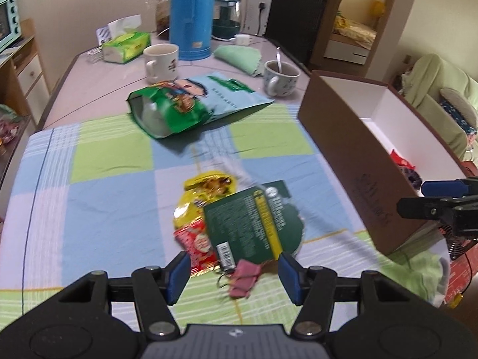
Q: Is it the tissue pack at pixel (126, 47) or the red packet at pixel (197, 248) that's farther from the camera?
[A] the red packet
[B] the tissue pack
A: B
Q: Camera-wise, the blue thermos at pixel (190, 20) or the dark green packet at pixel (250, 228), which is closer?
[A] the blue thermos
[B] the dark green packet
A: B
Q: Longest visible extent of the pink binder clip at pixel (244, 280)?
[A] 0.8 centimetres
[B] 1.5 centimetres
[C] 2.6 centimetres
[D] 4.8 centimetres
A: D
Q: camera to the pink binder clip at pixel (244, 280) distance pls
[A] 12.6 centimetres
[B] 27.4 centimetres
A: B
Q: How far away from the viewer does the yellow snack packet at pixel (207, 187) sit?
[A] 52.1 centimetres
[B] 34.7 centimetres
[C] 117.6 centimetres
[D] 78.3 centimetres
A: B
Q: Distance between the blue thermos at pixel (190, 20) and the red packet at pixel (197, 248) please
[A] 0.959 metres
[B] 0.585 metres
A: B
